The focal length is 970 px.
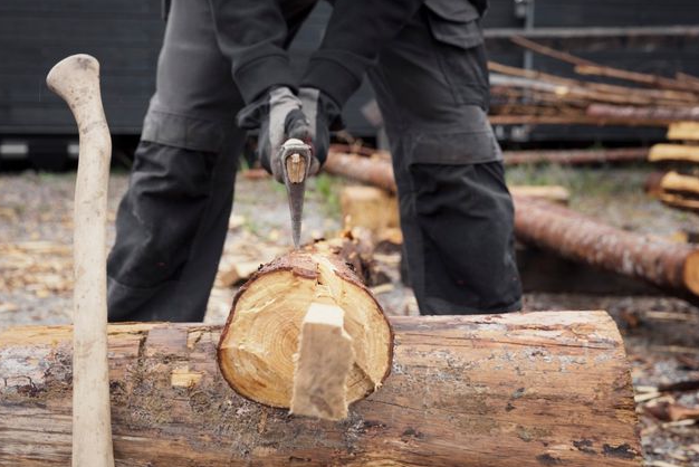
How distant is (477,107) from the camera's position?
2898mm

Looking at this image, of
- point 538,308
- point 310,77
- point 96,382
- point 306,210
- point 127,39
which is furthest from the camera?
point 127,39

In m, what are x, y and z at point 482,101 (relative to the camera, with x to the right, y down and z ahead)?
(0.40, -0.40, 2.92)

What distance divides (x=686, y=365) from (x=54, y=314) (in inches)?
105

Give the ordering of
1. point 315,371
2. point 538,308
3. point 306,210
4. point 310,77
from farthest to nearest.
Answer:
point 306,210 → point 538,308 → point 310,77 → point 315,371

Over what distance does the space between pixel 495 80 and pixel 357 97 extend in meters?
2.00

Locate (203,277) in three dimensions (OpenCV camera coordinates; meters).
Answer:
(-0.45, 0.14, 2.97)

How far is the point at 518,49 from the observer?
7273mm

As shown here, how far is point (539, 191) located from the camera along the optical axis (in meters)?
5.23

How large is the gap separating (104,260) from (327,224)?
4424 mm

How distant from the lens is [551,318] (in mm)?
1926

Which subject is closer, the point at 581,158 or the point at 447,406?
the point at 447,406

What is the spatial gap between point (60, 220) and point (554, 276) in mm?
3529

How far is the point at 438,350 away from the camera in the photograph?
6.05 ft

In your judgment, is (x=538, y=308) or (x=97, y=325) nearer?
(x=97, y=325)

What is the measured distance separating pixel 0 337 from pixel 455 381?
91 cm

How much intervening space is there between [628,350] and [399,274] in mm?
1455

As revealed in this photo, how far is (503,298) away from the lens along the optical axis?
284 cm

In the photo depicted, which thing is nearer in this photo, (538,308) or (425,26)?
(425,26)

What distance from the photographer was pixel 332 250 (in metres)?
2.20

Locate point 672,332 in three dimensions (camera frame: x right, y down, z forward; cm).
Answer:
(138, 42, 413)

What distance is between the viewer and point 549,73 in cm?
928

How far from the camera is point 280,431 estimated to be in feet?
5.84
